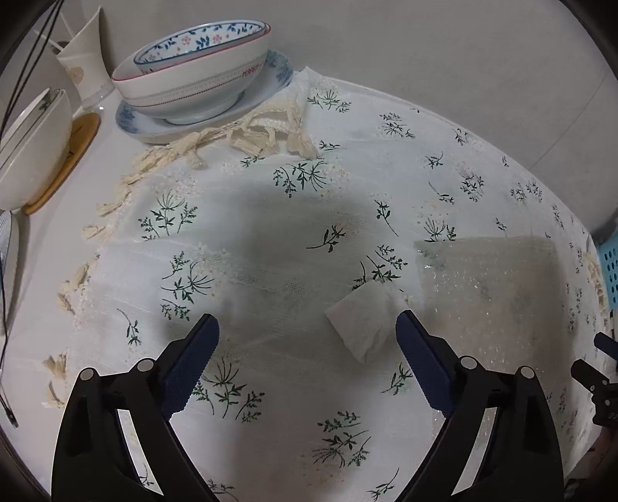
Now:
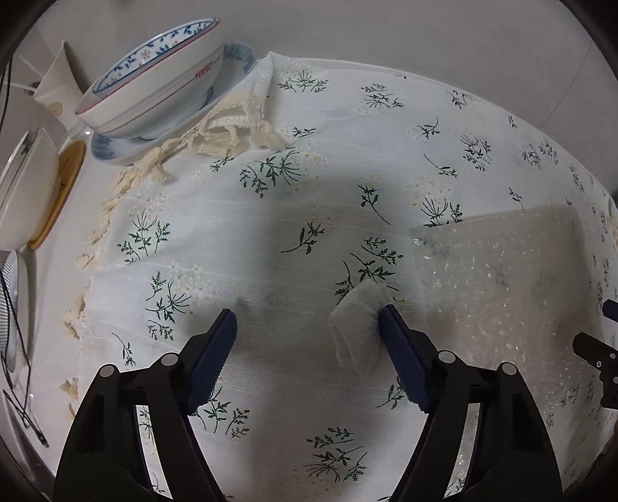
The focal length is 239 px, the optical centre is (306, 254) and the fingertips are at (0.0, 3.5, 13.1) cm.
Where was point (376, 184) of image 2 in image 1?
[389, 201]
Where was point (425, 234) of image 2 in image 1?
[426, 247]
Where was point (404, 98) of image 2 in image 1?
[415, 130]
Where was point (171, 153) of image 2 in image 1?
[206, 141]
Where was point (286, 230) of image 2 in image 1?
[312, 229]
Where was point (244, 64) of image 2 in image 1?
[278, 72]
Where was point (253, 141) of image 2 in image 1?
[287, 145]
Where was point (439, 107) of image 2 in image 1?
[444, 142]
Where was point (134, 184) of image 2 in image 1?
[162, 164]
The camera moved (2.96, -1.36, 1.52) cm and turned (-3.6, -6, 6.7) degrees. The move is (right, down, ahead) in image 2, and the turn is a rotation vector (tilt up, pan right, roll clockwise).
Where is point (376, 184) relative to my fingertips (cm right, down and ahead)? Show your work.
Match in image 1: (389, 201)
Lens distortion: small
Without the rotation = (389, 201) rotated by (3.6, 6, -6.7) degrees = (412, 171)
Disparity in x = 412 - 376 = 36 px
Pixels from centre = 412 - 306 = 106 px
Depth = (focal length * move right - pixels from centre * move ahead) / disparity = (239 * 2.96 - 106 * 1.52) / 36 = (707.44 - 161.12) / 36 = 546.32 / 36 = 15.2 cm
Right of the camera ~ 4.7 cm
Down from the camera ~ -4.7 cm
From the fingertips = (right, down, depth) - fingertips = (4.7, -4.7, 15.2) - (0.0, 3.5, 13.1) = (4.7, -8.2, 2.1) cm
If I closed now, would that point be between the fingertips? no
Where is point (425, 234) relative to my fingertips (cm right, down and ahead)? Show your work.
Match in image 1: (426, 247)
Lens distortion: too large to triangulate
Depth by eye ~ 13.6 cm
Right of the camera ~ 7.5 cm
Down from the camera ~ -1.3 cm
From the fingertips = (right, down, depth) - fingertips = (7.5, -1.3, 13.6) - (0.0, 3.5, 13.1) = (7.5, -4.8, 0.5) cm
If I closed now, would that point be between the fingertips? no
